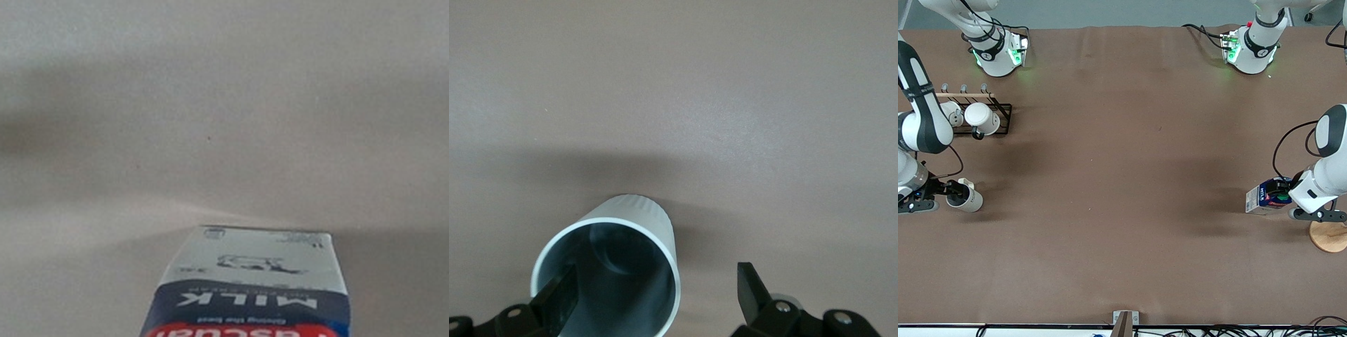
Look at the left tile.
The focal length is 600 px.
<question>Is the spot at pixel (44, 90) more than 42 cm from where the picture was taken? (Y/N)</question>
<answer>N</answer>
<question>Find the distance between the spot at pixel (169, 215) and the spot at pixel (106, 278). [centimetres]</question>
<answer>5.1</answer>
<question>Guess how far the spot at pixel (169, 215) is from the lens. [centimetres]</question>
<answer>32.4</answer>
